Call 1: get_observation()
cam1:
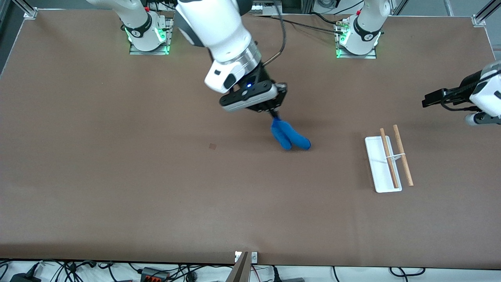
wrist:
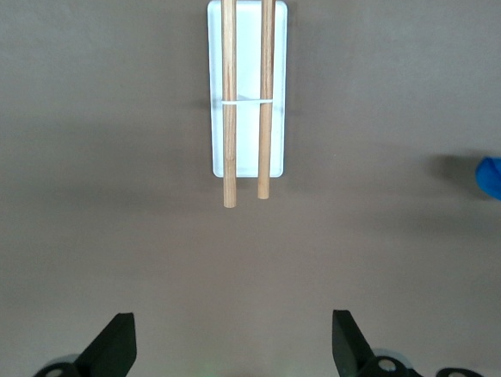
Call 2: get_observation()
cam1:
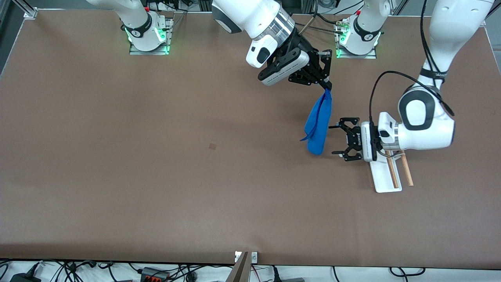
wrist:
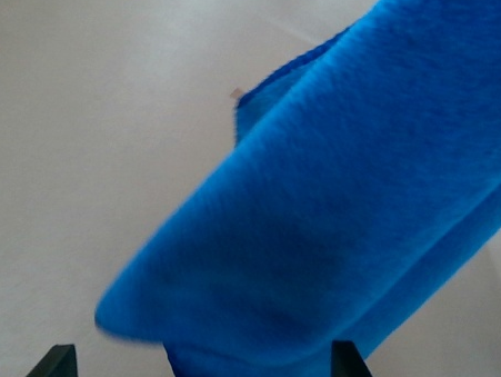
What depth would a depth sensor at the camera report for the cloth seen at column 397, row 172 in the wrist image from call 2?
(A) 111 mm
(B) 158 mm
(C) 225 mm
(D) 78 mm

(B) 158 mm

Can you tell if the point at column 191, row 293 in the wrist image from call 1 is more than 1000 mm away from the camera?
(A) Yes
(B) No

(B) No

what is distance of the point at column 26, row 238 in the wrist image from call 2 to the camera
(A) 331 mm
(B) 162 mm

(A) 331 mm

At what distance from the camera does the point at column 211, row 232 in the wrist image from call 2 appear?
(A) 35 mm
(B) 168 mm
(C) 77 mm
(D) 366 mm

(B) 168 mm

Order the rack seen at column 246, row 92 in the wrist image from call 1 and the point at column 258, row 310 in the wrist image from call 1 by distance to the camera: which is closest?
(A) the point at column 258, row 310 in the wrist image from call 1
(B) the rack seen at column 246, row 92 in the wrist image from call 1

(B) the rack seen at column 246, row 92 in the wrist image from call 1

